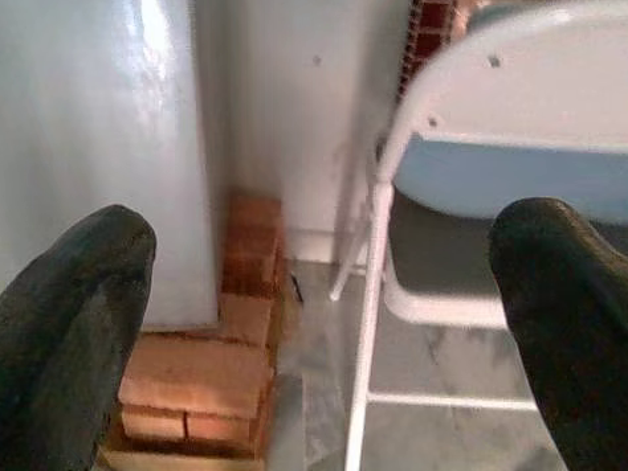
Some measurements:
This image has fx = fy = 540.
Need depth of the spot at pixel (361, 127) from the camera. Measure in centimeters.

about 101.2 cm

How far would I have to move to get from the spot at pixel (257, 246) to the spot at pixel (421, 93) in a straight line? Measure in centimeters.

about 56.9 cm

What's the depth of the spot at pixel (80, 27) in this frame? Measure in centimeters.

about 51.0 cm

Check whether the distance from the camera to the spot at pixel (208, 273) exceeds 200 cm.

no

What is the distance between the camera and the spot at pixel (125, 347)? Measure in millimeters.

about 88 mm

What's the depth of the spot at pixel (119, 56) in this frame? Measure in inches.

about 20.9 in

